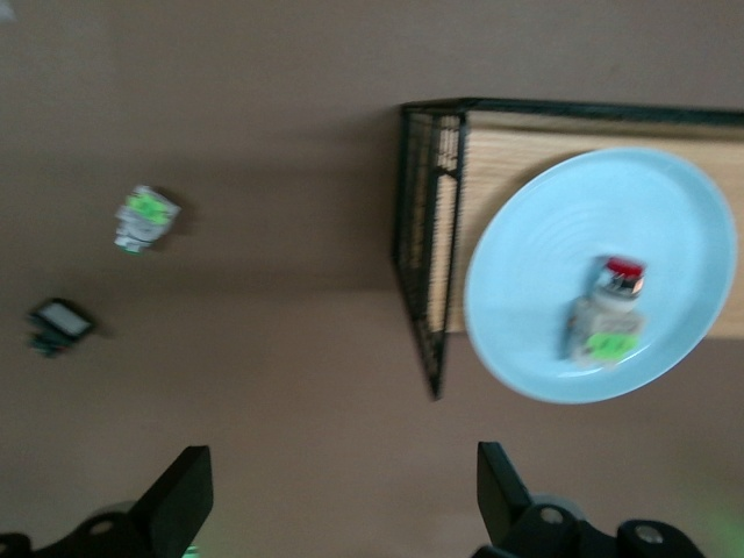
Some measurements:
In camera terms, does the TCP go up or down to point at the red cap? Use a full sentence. From the wrist cam's viewpoint, getting the tool on the red cap means going up.
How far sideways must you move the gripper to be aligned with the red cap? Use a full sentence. The arm's lateral step to align the jaws with the red cap is 6.8 inches to the right.
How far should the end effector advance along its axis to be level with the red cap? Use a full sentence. The red cap lies ahead of the gripper tips, along the gripper axis, by 5.3 inches.
